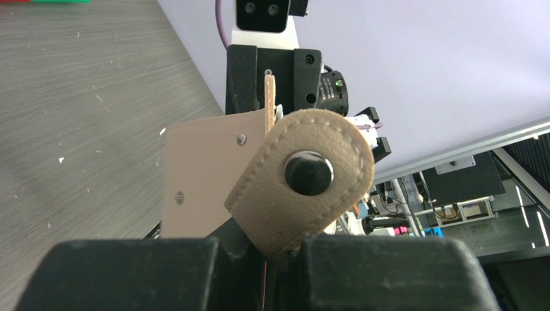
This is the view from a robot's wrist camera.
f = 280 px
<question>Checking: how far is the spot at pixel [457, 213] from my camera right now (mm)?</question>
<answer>about 4758 millimeters</answer>
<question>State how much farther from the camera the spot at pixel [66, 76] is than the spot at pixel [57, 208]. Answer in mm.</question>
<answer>about 82 millimeters</answer>
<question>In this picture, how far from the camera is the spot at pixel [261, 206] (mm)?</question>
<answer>about 71 millimeters</answer>
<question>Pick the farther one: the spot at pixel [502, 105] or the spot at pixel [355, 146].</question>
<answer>the spot at pixel [502, 105]</answer>
